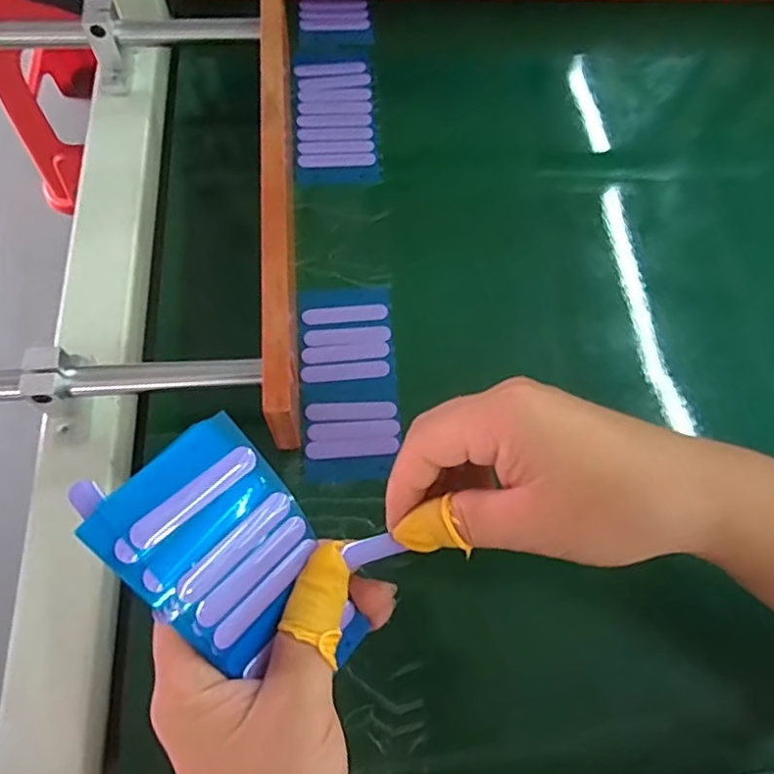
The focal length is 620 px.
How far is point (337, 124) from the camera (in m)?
0.428
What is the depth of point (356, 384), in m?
0.358
